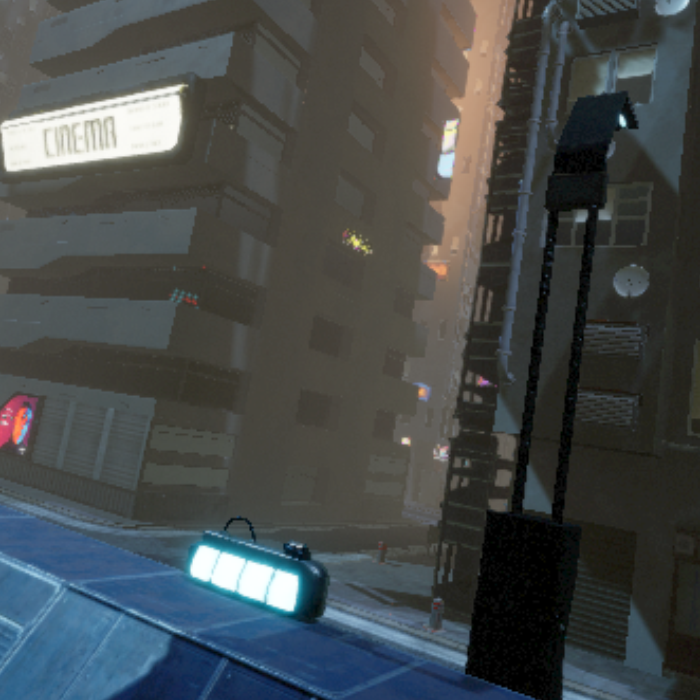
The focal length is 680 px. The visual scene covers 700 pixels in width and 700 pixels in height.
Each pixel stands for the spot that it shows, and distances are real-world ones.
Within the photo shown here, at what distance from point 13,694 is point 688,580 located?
1266 centimetres

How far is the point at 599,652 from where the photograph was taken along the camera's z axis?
13.7m

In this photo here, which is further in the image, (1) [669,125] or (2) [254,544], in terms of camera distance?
(1) [669,125]

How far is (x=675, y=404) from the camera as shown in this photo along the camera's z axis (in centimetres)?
1373

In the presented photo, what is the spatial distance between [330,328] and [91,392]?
1041cm

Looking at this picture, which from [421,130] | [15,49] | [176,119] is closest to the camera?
[176,119]

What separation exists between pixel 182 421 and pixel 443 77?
23.9 metres

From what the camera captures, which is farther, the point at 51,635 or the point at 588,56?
the point at 588,56

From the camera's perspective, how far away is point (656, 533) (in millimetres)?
13470

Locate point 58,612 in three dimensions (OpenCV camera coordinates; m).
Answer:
(-2.09, 1.87, 4.85)

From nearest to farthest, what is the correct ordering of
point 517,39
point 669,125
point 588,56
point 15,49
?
point 669,125
point 588,56
point 517,39
point 15,49

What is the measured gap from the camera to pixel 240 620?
4868 millimetres

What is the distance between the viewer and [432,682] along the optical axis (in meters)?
4.32

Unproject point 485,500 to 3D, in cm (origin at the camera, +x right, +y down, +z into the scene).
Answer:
(303, 337, 1546)

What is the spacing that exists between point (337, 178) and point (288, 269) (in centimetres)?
482

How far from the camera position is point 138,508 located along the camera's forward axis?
19660 mm

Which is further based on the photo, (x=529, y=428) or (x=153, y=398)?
(x=153, y=398)

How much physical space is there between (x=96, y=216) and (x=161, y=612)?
69.5 ft

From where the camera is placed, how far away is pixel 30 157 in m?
25.8

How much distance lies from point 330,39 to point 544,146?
14557 millimetres

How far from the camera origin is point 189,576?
19.3 ft

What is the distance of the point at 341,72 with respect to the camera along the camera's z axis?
26.7 m

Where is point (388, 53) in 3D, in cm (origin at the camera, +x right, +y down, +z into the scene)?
(165, -1312, 2958)
